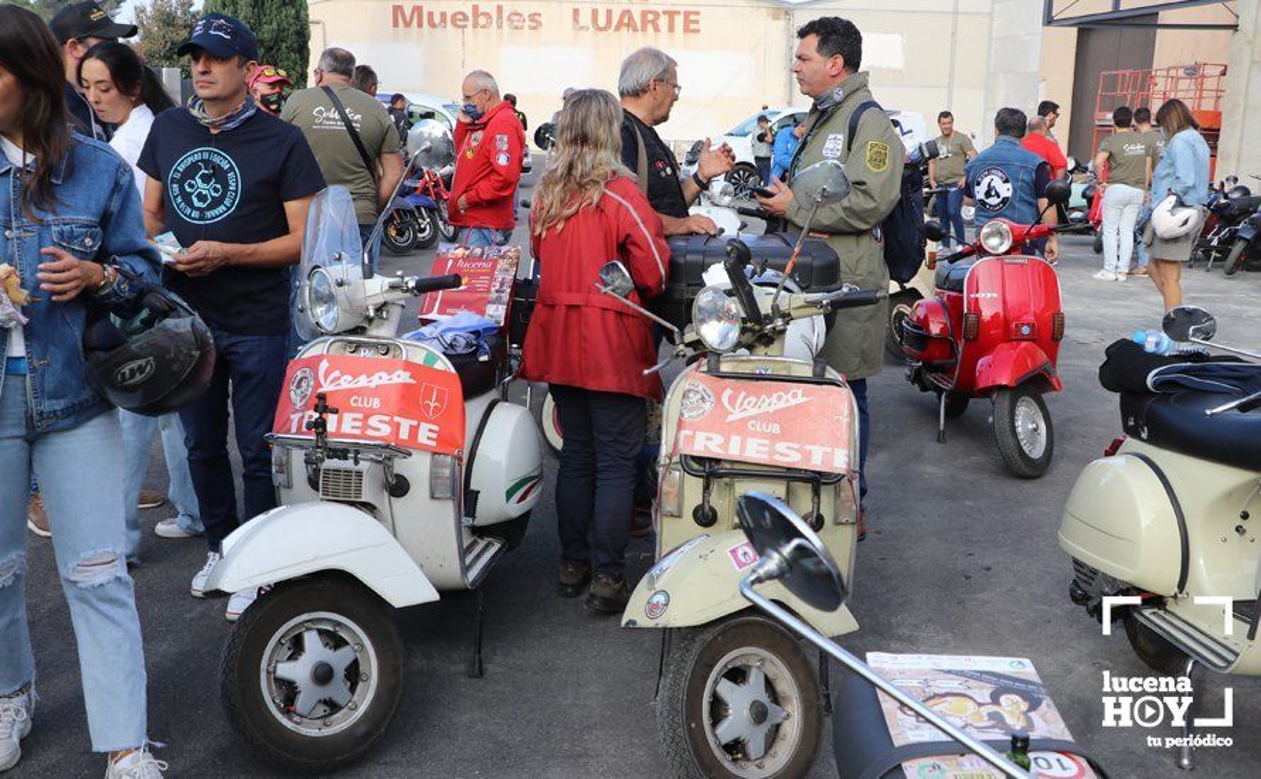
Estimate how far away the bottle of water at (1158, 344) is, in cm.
370.5
